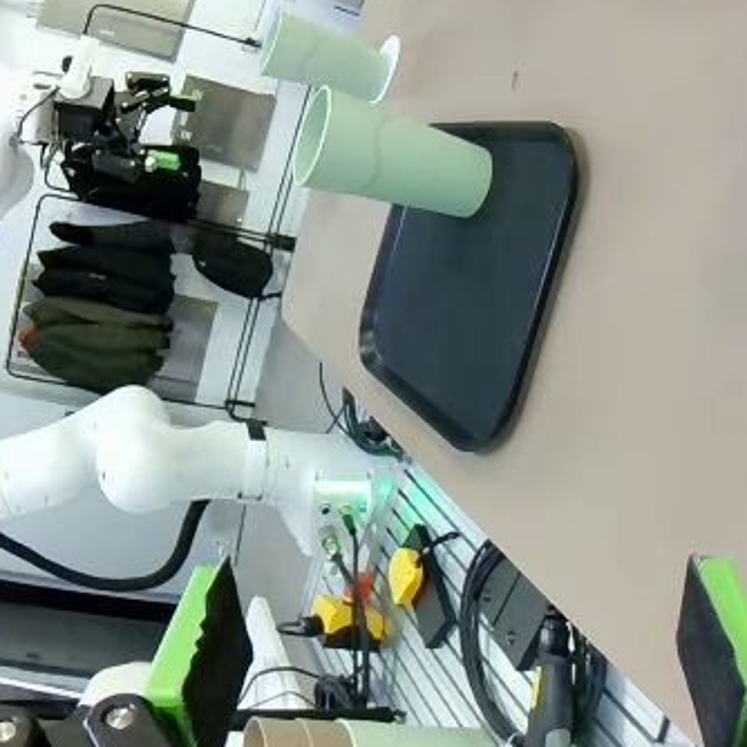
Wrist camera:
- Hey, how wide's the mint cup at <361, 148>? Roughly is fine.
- 7 centimetres
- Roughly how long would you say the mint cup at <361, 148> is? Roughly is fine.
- 17 centimetres
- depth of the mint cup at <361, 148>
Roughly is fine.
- 63 centimetres
